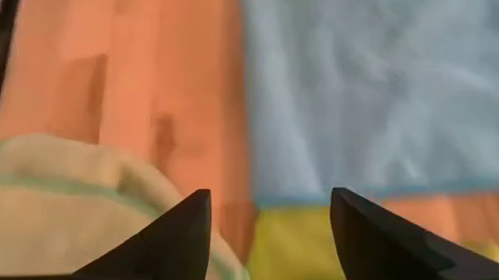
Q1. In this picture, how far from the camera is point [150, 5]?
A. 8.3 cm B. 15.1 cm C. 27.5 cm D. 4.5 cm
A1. C.

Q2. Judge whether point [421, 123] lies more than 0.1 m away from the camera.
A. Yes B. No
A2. A.

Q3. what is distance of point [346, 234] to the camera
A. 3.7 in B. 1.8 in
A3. A.

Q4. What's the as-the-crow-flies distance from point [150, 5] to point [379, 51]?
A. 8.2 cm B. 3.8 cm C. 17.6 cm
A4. C.

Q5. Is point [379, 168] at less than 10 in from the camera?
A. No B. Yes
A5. B.

